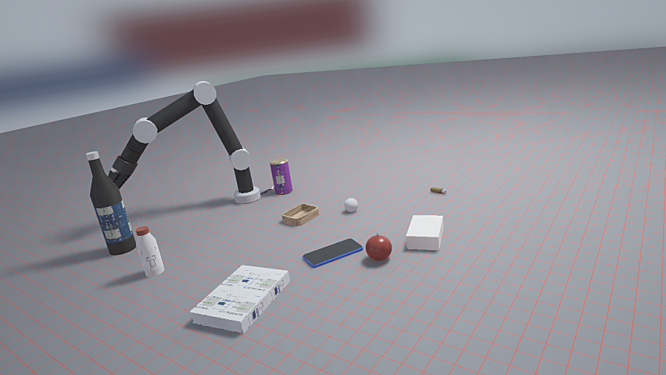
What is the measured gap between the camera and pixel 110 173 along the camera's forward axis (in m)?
1.356

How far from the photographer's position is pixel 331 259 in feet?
3.480

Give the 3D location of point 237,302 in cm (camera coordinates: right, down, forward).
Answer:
(-19.9, 23.9, 89.9)

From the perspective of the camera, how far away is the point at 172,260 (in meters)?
1.185

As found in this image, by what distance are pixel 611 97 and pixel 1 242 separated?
9.443 ft

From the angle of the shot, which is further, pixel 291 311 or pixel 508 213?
pixel 508 213

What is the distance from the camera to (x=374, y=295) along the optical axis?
0.907 metres

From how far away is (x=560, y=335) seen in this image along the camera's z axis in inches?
28.79

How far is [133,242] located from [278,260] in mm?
490

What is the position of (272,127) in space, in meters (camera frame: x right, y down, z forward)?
(-0.393, -0.388, 2.796)

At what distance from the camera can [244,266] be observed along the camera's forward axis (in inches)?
40.89

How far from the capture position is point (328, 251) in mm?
1097

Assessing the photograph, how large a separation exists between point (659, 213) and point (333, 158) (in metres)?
1.190

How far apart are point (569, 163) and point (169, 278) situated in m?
1.334

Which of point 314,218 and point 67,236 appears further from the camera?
point 67,236

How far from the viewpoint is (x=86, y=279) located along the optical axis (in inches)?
44.99

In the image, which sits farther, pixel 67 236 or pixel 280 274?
pixel 67 236
